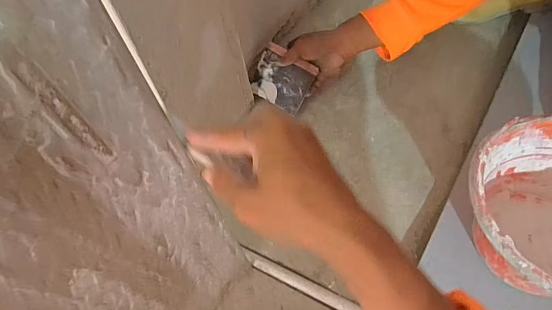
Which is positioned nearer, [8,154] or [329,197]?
[8,154]

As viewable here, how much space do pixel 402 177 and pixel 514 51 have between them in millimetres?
395

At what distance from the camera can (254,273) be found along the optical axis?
61.7 centimetres

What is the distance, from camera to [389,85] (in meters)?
0.788

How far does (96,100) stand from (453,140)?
66.0cm

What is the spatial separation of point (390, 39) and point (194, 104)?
35.7cm

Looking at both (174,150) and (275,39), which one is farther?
(275,39)

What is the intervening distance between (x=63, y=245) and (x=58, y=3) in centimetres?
16.2

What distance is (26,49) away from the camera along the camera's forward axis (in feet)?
0.560

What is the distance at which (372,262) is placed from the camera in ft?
0.727

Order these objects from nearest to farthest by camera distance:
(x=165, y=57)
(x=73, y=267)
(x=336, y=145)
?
(x=73, y=267) < (x=165, y=57) < (x=336, y=145)

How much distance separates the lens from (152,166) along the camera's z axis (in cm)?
28.6

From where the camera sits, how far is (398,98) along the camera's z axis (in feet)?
2.536

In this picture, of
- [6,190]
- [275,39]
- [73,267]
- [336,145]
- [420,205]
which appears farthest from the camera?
[275,39]

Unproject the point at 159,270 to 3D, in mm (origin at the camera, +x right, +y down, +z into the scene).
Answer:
(-119, 118, 382)

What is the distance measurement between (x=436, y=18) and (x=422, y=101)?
0.600 ft

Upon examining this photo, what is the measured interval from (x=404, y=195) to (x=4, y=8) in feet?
2.039

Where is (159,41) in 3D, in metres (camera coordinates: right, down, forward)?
(-0.147, -0.143, 0.474)

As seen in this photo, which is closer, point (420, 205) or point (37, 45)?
point (37, 45)

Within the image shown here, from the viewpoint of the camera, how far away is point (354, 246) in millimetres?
224

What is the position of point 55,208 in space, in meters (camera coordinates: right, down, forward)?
(-0.136, 0.033, 0.233)

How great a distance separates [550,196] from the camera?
1.951ft

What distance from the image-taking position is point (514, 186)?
61.2cm
